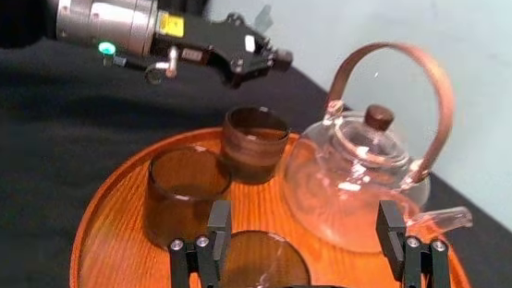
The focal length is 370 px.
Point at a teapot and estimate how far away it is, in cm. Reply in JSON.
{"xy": [348, 163], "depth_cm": 33.2}
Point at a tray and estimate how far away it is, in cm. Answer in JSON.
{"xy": [118, 271], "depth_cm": 26.4}
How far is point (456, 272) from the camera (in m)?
0.340
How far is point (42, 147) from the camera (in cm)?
36.5
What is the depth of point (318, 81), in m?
0.727
